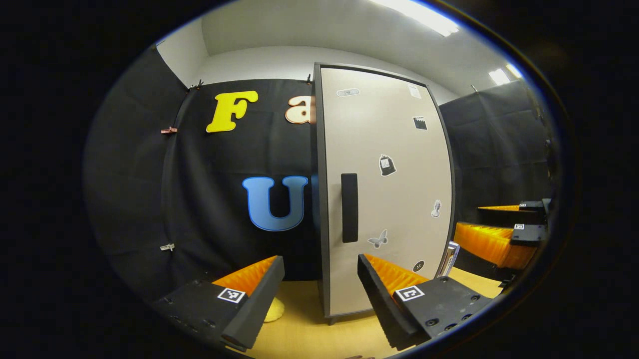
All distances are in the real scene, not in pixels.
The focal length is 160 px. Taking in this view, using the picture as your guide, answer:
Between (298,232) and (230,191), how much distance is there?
421mm

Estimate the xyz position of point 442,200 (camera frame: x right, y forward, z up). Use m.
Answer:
(0.319, 0.319, -0.055)

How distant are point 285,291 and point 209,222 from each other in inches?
21.56

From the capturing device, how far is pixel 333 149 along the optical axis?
12.52 inches

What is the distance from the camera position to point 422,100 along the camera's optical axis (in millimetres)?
335

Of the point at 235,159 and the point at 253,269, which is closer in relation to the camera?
the point at 253,269

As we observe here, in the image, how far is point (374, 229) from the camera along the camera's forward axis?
1.023 ft

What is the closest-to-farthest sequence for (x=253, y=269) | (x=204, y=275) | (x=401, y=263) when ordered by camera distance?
(x=253, y=269), (x=401, y=263), (x=204, y=275)

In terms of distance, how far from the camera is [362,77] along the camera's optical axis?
0.339 m

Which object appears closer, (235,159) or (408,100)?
(408,100)

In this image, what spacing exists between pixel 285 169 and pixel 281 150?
0.115m

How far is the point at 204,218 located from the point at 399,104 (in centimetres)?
94.4

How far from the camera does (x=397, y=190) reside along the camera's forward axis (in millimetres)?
317

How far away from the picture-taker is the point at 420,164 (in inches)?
12.68

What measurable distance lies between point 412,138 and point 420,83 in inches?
10.32

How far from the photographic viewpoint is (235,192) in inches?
27.66

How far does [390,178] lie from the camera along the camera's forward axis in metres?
0.319

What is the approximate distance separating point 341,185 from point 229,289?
249 millimetres

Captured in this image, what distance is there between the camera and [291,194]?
31.57 inches

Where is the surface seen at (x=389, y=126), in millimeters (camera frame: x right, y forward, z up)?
(165, 327, 146)

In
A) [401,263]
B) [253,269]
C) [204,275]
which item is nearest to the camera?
[253,269]

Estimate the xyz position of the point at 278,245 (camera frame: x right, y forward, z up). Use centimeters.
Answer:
(-20.6, 75.7, -37.5)

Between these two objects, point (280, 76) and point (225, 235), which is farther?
point (280, 76)
